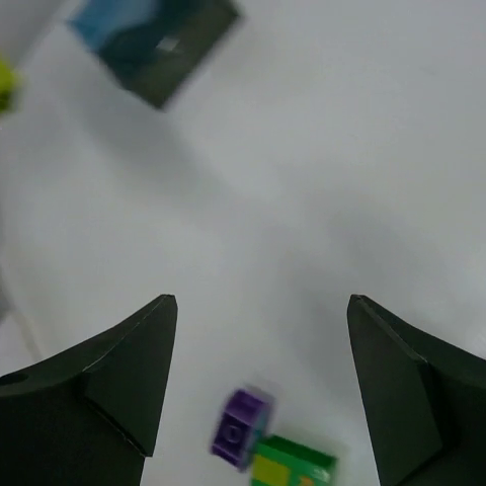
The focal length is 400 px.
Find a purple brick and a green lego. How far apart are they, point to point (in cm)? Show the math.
Purple brick: pixel (246, 414), depth: about 33.6 cm
Green lego: pixel (285, 463), depth: about 32.2 cm
Offset in the image plane: about 4.7 cm
Depth offset = 33.6 - 32.2 = 1.4 cm
Straight-line distance = sqrt(offset in the image plane^2 + depth offset^2) = sqrt(4.7^2 + 1.4^2) = 4.9 cm
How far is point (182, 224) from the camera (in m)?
0.449
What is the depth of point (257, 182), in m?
0.419
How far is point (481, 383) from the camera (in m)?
0.068
